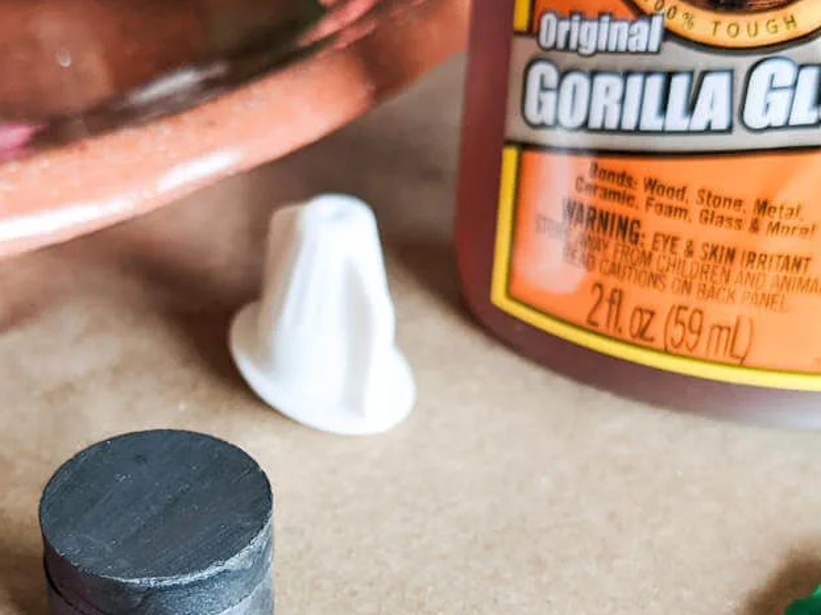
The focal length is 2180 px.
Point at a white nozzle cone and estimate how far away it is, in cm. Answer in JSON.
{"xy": [326, 323], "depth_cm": 19.3}
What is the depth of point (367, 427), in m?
0.20
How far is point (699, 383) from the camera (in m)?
0.19
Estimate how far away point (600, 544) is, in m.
0.19
